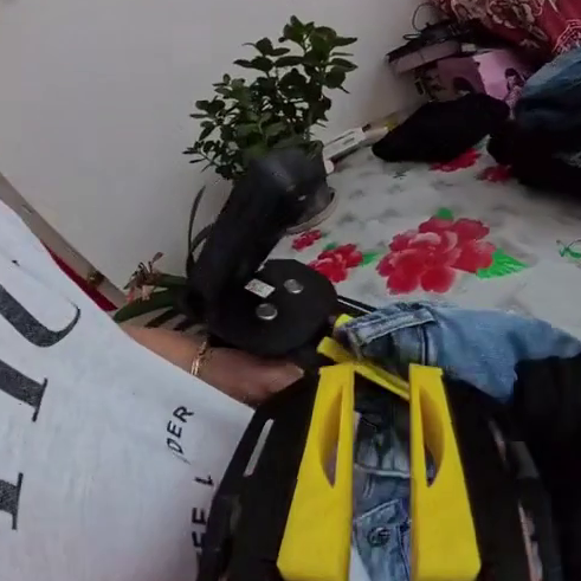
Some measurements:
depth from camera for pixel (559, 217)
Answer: approx. 423 millimeters
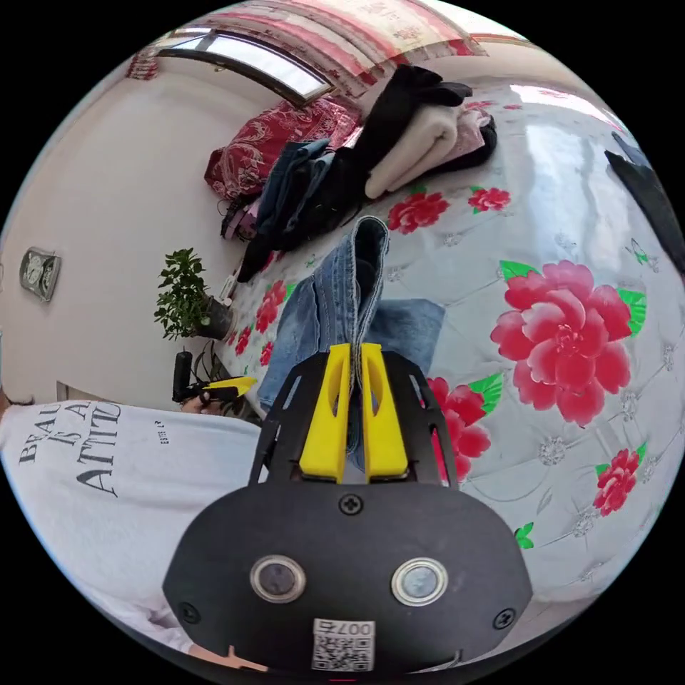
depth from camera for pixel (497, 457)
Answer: approx. 168 millimeters
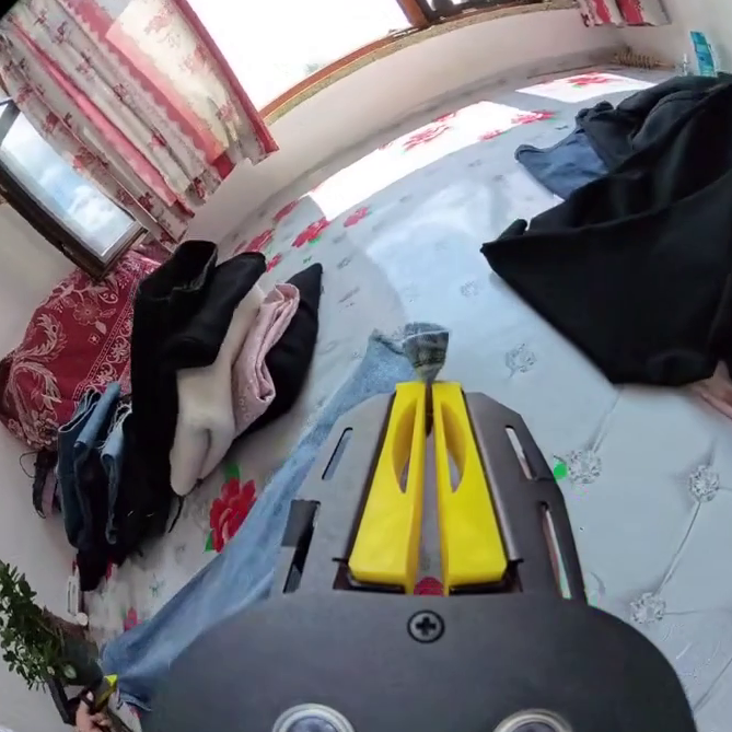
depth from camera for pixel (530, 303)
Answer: approx. 338 millimeters
